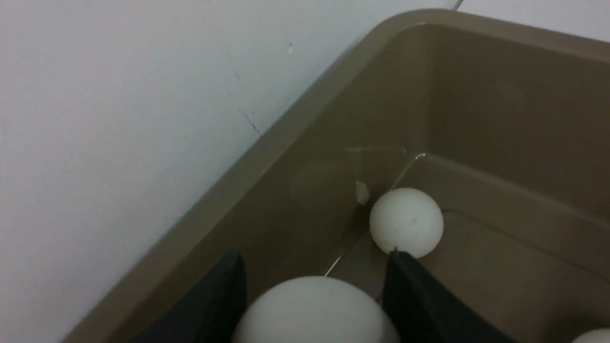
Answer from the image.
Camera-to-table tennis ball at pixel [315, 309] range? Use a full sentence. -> The depth of the table tennis ball at pixel [315, 309] is 3.6 in.
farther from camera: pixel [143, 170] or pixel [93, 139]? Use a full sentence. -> From the camera's viewpoint, the farther of pixel [143, 170] and pixel [93, 139] is pixel [143, 170].
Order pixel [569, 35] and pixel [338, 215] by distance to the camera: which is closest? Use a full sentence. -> Of pixel [569, 35] and pixel [338, 215], the shallower in depth is pixel [569, 35].
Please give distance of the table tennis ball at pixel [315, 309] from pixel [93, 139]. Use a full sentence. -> Pixel [93, 139] lies at a distance from the table tennis ball at pixel [315, 309] of about 3.8 in.
